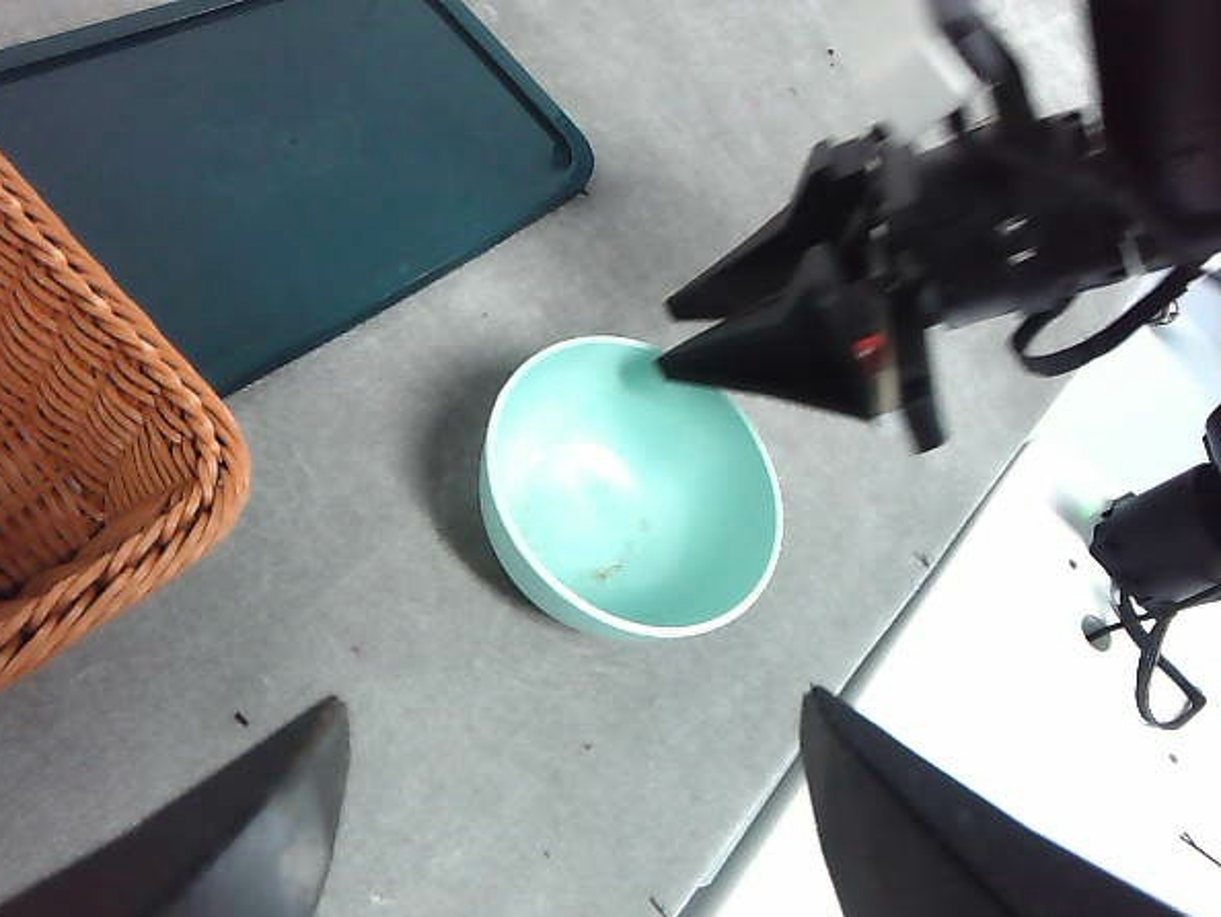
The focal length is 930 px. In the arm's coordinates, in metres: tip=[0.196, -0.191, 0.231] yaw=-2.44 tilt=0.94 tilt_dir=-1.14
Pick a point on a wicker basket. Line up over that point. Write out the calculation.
Wicker basket: at (77, 463)
Spot straight below the gripper: (352, 914)
Gap right in the image: about -0.106 m
Gap up in the image: about 0.125 m
Image right, in the arm's axes = (cos(yaw), sin(yaw)) = (cos(-2.44), sin(-2.44)) = (-0.764, -0.645)
Image up, in the arm's axes = (-sin(yaw), cos(yaw)) = (0.645, -0.764)
Move = gap right * image right + gap up * image up = -0.106 * (-0.764, -0.645) + 0.125 * (0.645, -0.764) = (0.162, -0.027) m
Goal = tip + move = (0.196, -0.191) + (0.162, -0.027) = (0.358, -0.218) m
Length of the move = sqrt(0.162^2 + (-0.027)^2) = 0.164 m
Lined up already (within 0.02 m)? 0.164 >= 0.02, so no
